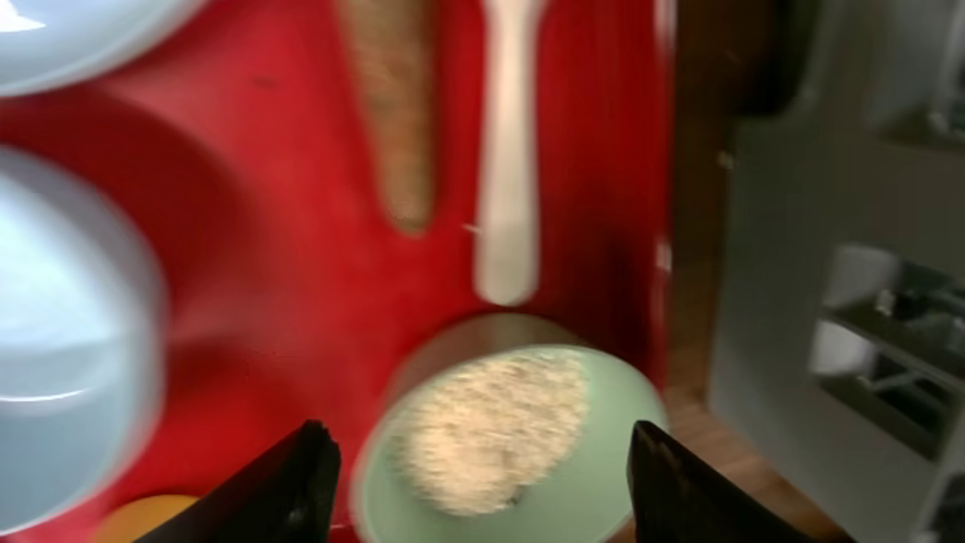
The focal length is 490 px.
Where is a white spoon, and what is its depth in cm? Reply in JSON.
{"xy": [507, 243], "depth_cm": 18.8}
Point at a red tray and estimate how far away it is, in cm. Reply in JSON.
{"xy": [213, 134], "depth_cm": 15.5}
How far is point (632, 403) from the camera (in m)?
0.192
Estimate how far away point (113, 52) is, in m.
0.127
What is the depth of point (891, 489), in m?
0.168
